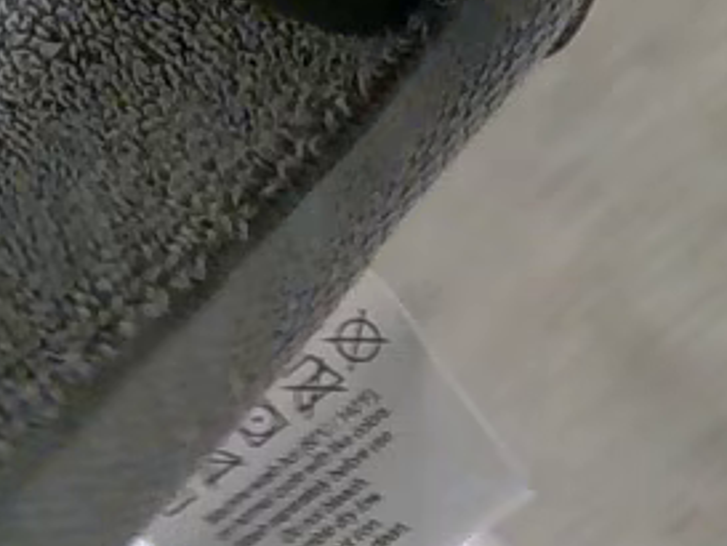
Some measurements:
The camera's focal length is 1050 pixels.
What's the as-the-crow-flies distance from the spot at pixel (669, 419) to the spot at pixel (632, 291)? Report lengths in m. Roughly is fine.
0.08m
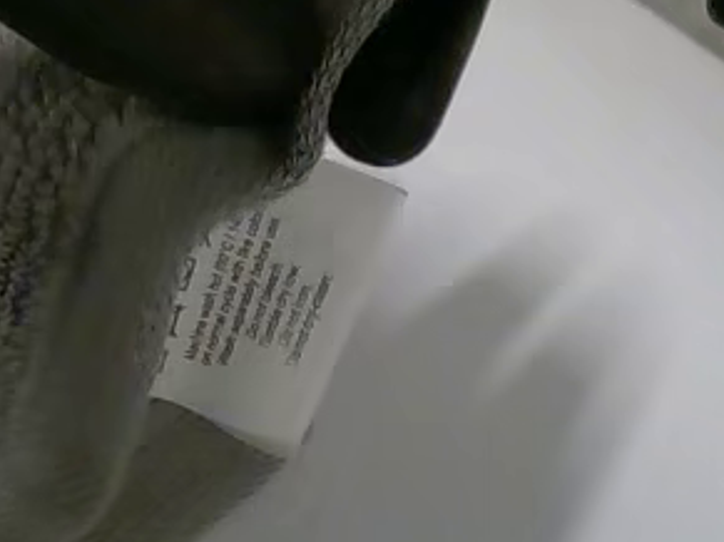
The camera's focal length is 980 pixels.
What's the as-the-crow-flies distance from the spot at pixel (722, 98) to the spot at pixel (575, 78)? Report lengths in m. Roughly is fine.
0.12m
